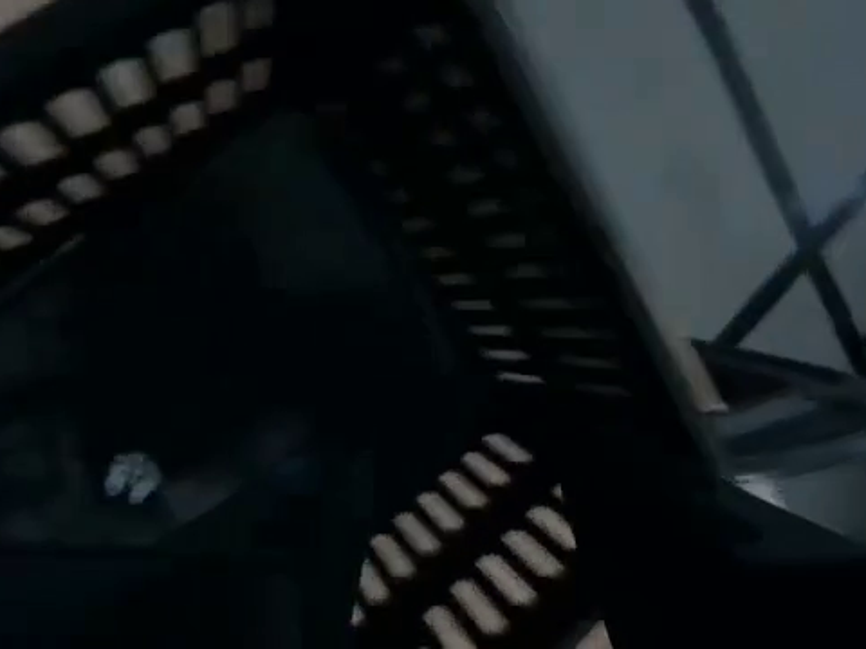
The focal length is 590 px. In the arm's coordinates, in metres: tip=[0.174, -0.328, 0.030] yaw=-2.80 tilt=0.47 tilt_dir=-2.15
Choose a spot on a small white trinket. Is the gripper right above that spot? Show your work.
Small white trinket: at (134, 476)
Where the gripper would land: (407, 397)
Error right in the picture ~ -0.057 m
Error up in the picture ~ -0.012 m
Picture right, in the arm's axes = (cos(yaw), sin(yaw)) = (cos(-2.80), sin(-2.80)) = (-0.942, -0.335)
Picture up, in the arm's axes = (-sin(yaw), cos(yaw)) = (0.335, -0.942)
Move = error right * picture right + error up * picture up = -0.057 * (-0.942, -0.335) + (-0.012) * (0.335, -0.942) = (0.050, 0.030) m
Goal = tip + move = (0.174, -0.328) + (0.050, 0.030) = (0.224, -0.298) m
Distance to move = sqrt(0.050**2 + 0.030**2) = 0.058 m
Lined up (within 0.02 m)? 0.058 >= 0.02, so no
